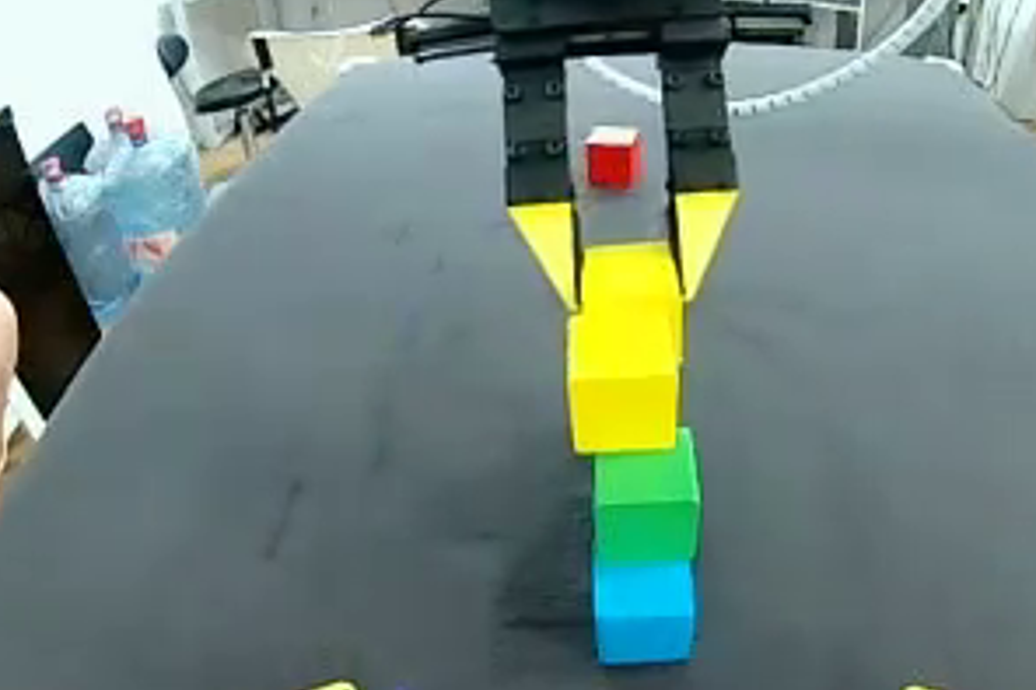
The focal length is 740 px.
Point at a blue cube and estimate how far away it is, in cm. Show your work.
Position in the image: (642, 604)
Opposite edges: (596, 612), (694, 612)
Apparent size = 694 - 596 = 98 px
Actual size ~ 2.9 cm
Distance from the camera = focal length * actual size / apparent size = 740 * 2.9 / 98 = 21.9 cm
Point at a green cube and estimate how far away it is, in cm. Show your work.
Position in the image: (642, 492)
Opposite edges: (647, 453), (647, 562)
Apparent size = 562 - 453 = 109 px
Actual size ~ 3.3 cm
Distance from the camera = focal length * actual size / apparent size = 740 * 3.3 / 109 = 22.4 cm
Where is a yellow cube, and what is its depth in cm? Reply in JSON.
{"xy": [628, 376], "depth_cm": 20.3}
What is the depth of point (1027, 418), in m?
0.314
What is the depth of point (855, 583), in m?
0.256
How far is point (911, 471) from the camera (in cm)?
29.3
